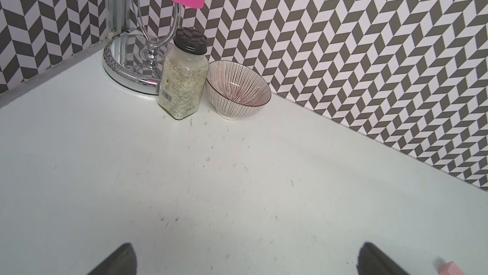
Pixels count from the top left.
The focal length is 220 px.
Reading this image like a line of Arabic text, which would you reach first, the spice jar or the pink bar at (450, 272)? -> the pink bar
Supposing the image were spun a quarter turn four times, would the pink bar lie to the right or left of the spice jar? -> right
